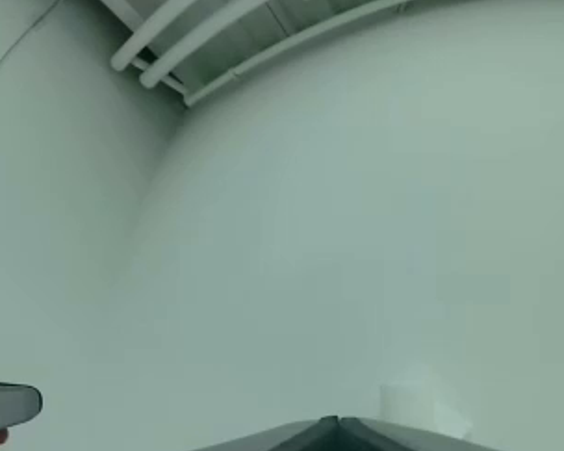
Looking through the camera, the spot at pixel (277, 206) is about 78 cm away.
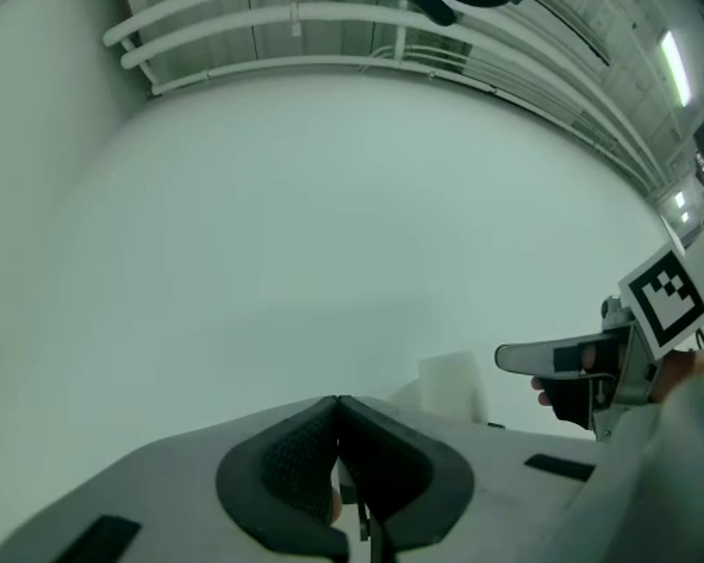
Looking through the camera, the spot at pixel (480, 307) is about 34 cm away.
